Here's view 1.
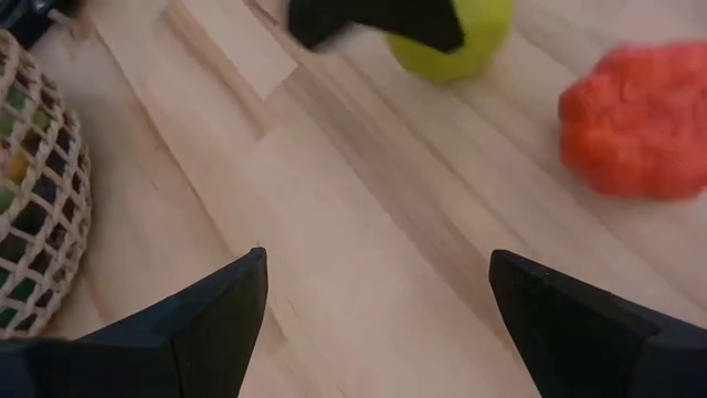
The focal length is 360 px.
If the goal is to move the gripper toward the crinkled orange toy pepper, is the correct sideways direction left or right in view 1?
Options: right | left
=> right
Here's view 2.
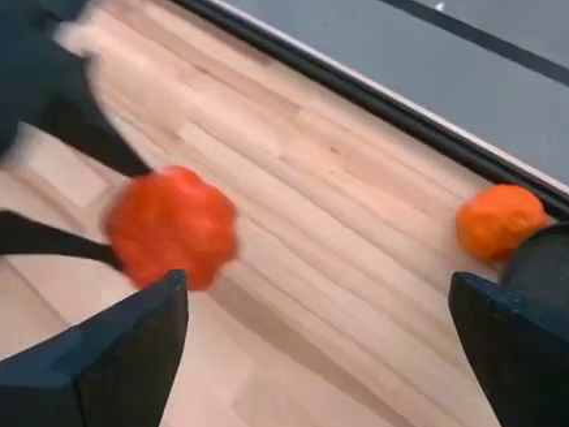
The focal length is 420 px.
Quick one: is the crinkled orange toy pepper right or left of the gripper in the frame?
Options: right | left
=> left
